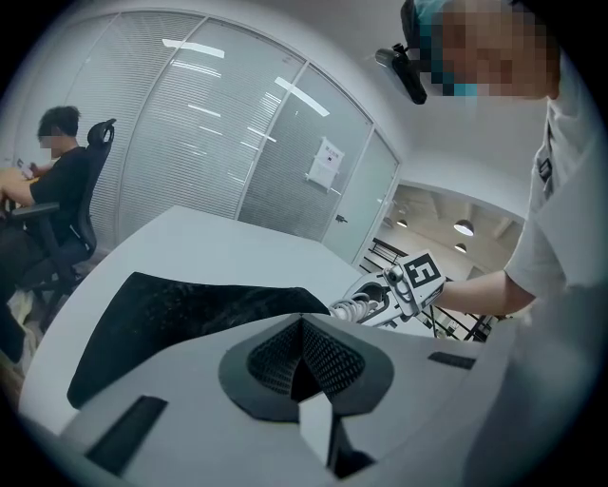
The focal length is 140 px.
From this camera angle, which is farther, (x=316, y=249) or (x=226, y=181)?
(x=226, y=181)

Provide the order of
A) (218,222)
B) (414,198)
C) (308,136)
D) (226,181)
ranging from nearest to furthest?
(218,222), (226,181), (308,136), (414,198)

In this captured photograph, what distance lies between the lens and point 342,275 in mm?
664

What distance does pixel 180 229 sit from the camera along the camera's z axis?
41.6 centimetres

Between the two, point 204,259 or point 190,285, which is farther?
point 204,259

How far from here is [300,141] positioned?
3.869ft

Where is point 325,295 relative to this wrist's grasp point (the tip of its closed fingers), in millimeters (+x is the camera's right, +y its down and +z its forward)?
(63, 109, 329)

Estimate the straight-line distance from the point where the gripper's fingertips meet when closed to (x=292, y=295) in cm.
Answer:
12.0

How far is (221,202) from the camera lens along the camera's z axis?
3.620 ft

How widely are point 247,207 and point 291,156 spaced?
62.5cm

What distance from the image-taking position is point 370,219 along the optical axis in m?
2.14

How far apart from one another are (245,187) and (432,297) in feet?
4.36

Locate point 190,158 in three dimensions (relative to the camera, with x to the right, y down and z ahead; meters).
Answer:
(-0.868, -0.665, 0.841)

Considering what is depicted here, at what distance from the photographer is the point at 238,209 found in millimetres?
1188

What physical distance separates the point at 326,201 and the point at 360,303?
1474mm

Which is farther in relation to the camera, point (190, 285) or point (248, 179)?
point (248, 179)

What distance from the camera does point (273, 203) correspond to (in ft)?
4.34

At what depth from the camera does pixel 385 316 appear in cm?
22.1

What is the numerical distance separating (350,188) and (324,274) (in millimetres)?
1477

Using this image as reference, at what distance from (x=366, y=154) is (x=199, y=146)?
1833 millimetres

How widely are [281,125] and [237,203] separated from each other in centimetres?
79.8

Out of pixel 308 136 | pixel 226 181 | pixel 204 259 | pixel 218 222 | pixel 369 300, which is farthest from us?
pixel 308 136

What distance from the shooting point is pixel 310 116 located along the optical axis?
110.4cm

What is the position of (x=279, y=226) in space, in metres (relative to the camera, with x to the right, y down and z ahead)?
(-0.239, -0.180, 1.461)

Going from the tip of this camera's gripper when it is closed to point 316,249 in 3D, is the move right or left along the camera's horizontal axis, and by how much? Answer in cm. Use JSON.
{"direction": "right", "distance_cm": 7.9}

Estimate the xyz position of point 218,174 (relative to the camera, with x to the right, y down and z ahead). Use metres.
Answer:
(-0.689, -0.567, 0.999)

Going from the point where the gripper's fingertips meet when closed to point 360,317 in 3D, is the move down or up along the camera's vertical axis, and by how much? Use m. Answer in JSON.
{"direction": "down", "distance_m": 0.084}
